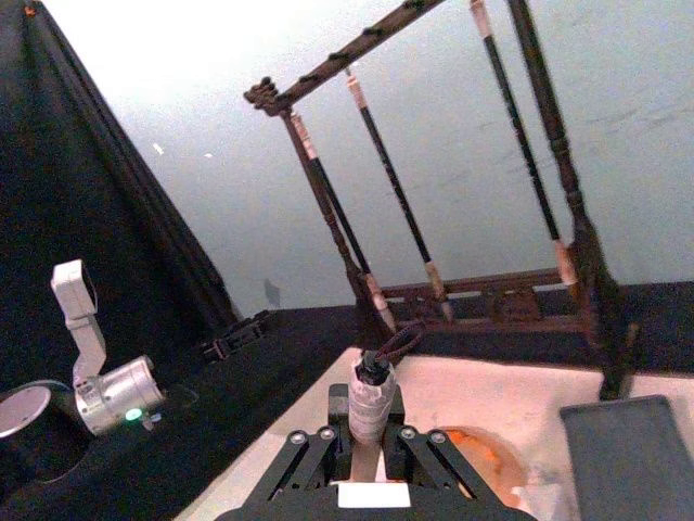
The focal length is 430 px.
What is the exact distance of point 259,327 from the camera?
0.463 metres

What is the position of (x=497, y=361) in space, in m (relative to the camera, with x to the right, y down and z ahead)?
(0.161, 0.107, 0.450)

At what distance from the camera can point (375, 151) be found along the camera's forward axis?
1.997ft

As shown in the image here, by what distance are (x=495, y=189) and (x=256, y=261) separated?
1.939 feet

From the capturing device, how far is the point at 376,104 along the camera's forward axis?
1.870ft

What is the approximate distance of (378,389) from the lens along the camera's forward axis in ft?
0.425

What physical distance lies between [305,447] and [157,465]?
0.562 meters

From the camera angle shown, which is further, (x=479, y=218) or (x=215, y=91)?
(x=215, y=91)

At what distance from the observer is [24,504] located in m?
0.674

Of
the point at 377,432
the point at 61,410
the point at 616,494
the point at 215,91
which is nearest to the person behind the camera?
the point at 377,432

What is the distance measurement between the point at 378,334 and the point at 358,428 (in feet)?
1.214

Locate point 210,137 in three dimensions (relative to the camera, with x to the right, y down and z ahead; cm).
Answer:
(-26.4, -24.5, 84.2)

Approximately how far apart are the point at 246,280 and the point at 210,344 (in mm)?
580

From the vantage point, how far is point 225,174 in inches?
34.43

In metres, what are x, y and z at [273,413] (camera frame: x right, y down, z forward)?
(-0.093, 0.201, 0.563)

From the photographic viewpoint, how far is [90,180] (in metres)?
0.987

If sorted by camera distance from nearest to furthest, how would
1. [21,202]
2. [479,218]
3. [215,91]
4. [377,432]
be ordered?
1. [377,432]
2. [479,218]
3. [215,91]
4. [21,202]

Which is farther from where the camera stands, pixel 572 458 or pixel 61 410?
pixel 61 410

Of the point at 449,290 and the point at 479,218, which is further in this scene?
the point at 479,218

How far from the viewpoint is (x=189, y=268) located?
1.088 m

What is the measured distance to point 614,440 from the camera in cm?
25.1

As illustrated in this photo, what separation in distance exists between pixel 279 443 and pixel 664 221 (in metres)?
0.475

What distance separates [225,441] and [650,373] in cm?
47.8
